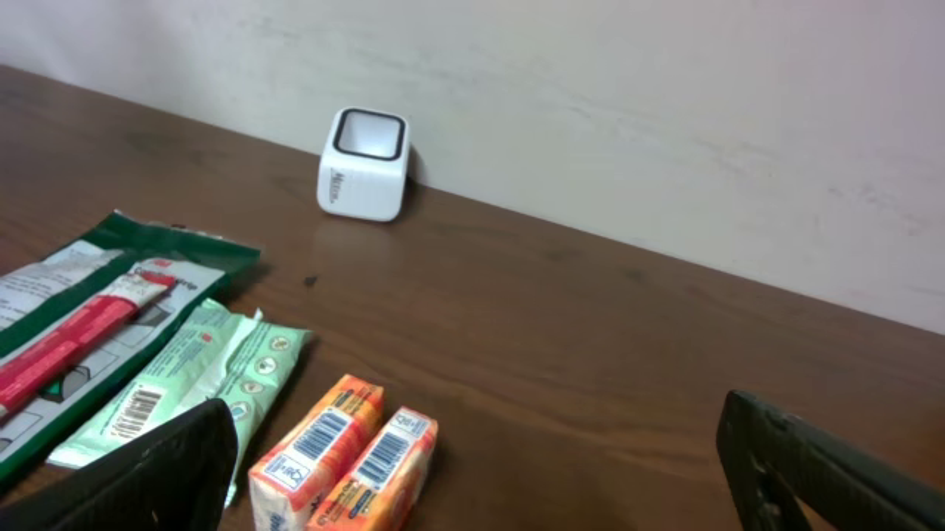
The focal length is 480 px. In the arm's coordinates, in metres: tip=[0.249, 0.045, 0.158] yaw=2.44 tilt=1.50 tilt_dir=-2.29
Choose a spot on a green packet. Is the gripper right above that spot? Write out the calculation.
Green packet: at (228, 359)
Going straight down, the gripper lands: below the picture
Gap right in the picture ~ -0.121 m
Gap up in the picture ~ 0.154 m
Picture right, in the arm's axes = (cos(yaw), sin(yaw)) = (cos(2.44), sin(2.44)) = (-0.764, 0.645)
Picture up, in the arm's axes = (-sin(yaw), cos(yaw)) = (-0.645, -0.764)
Move = gap right * picture right + gap up * picture up = -0.121 * (-0.764, 0.645) + 0.154 * (-0.645, -0.764) = (-0.007, -0.196) m
Goal = tip + move = (0.249, 0.045) + (-0.007, -0.196) = (0.242, -0.151) m
Distance to move = sqrt((-0.007)**2 + (-0.196)**2) = 0.196 m
Lined up (within 0.02 m)? 0.196 >= 0.02, so no
